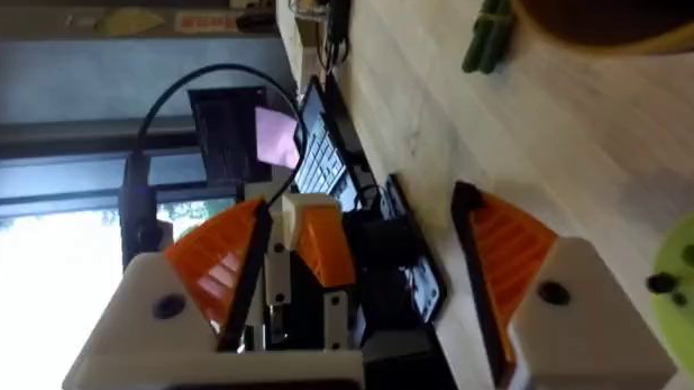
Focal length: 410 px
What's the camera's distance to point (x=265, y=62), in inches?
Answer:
111.6 inches
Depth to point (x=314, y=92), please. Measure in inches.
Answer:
33.2 inches
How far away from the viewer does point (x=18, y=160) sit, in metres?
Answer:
2.772 metres
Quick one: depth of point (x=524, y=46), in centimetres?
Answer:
31.6 centimetres
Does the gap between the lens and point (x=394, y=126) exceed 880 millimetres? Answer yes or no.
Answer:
No
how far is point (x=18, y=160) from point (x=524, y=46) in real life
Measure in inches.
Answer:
134.0 inches
